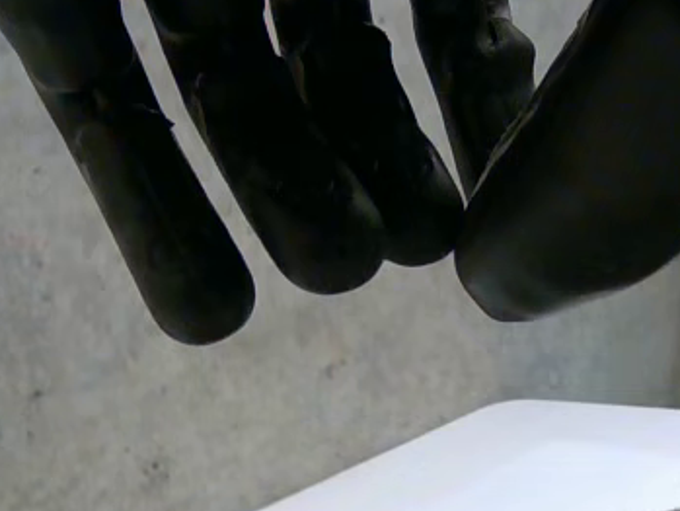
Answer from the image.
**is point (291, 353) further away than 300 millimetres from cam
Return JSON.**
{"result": true}

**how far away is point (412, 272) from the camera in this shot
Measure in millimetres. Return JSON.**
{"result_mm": 873}

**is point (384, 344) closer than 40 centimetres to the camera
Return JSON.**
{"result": false}

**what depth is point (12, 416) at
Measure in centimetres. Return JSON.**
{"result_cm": 62.8}

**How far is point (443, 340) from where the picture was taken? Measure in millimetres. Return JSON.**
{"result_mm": 891}

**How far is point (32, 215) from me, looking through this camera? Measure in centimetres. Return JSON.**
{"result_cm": 65.4}

